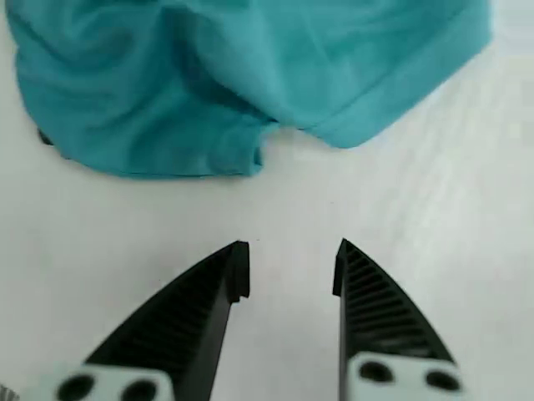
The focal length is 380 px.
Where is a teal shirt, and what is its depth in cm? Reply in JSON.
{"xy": [234, 75], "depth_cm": 16.4}
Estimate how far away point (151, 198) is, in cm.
20.7
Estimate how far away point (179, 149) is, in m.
0.188
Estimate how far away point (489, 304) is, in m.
0.173
